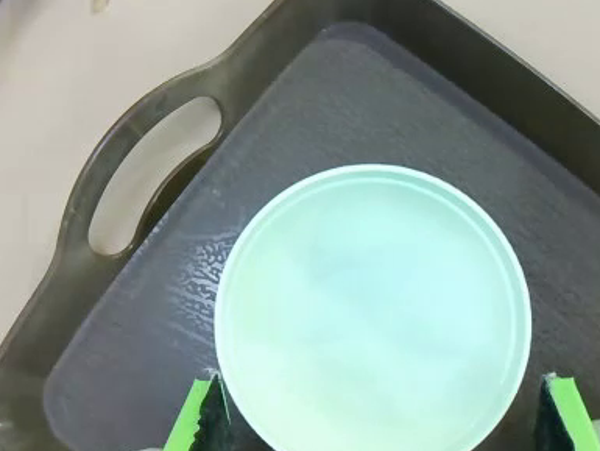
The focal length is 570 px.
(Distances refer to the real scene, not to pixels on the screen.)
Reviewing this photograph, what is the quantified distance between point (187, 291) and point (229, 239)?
0.029 m

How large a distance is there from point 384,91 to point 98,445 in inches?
8.33

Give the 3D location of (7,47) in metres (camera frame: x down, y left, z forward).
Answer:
(-0.095, 0.162, 0.270)

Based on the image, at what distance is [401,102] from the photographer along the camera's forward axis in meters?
0.260

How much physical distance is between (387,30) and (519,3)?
7.9cm

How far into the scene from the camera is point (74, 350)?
24.1 cm

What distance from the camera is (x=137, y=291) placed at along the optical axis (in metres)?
0.246

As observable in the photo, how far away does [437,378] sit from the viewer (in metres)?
0.205

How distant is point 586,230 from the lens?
0.249m

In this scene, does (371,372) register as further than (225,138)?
No

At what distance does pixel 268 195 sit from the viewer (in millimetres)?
253

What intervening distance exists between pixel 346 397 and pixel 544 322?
4.08 inches

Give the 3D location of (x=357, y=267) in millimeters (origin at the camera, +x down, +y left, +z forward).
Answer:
(16, -22, 216)

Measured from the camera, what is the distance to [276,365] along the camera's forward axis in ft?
0.662

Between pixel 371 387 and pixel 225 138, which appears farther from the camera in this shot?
pixel 225 138

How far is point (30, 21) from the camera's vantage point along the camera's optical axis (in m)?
0.272
